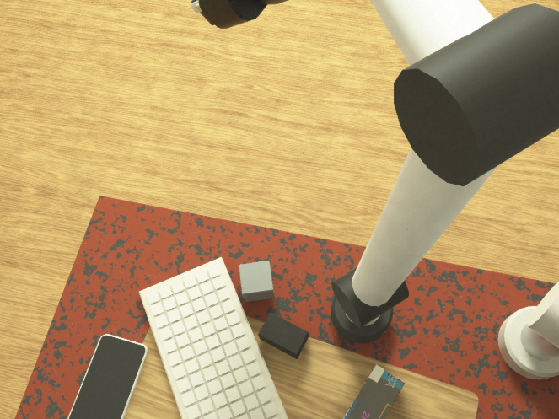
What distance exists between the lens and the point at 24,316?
159.6 centimetres

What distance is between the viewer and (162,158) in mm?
1783

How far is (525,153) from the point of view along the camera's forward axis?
173.3 cm

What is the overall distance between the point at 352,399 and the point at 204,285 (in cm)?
25.8

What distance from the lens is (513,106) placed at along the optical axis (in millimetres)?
250

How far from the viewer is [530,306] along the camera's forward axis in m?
0.773

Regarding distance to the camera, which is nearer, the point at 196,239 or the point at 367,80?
the point at 196,239

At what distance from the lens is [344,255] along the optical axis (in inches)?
33.29

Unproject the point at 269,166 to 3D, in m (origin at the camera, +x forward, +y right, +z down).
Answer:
(1.754, -0.031, -0.133)

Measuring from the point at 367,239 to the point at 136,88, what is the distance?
0.918 meters

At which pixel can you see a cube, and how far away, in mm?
[256,281], 790 mm

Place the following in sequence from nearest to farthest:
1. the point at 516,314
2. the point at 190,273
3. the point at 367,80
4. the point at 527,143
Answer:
the point at 527,143
the point at 516,314
the point at 190,273
the point at 367,80

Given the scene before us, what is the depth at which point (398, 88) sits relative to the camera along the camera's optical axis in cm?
28.7

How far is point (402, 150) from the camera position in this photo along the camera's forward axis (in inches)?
69.15

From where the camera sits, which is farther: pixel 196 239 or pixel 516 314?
pixel 196 239

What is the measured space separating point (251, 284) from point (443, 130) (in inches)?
21.70

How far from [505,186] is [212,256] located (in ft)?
3.770

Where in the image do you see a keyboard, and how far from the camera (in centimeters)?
(211, 349), 78.4 centimeters

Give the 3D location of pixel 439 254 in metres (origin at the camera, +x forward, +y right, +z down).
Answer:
(1.617, 0.456, 0.127)

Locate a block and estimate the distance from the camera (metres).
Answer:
(283, 335), 0.766 metres
